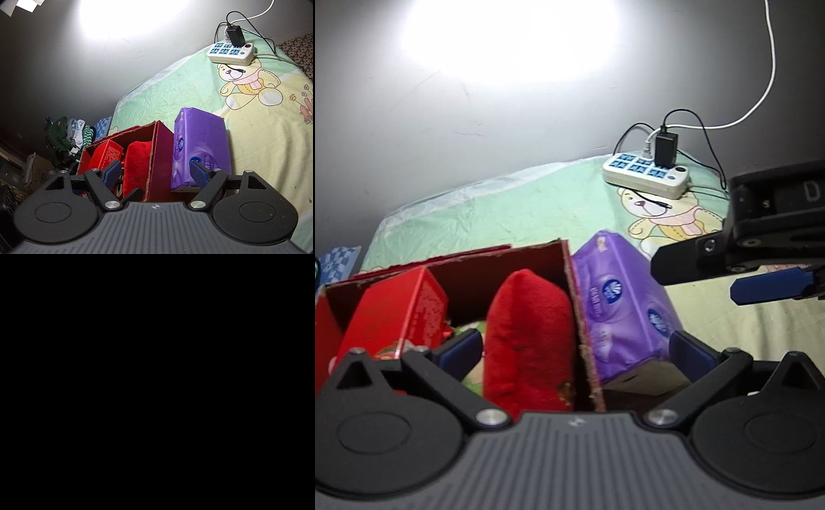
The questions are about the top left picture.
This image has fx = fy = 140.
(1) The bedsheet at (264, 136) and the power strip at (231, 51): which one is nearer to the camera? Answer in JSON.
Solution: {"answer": "bedsheet"}
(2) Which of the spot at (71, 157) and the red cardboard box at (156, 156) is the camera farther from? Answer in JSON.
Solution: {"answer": "spot at (71, 157)"}
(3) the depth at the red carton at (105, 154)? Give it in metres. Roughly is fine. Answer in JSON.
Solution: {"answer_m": 0.29}
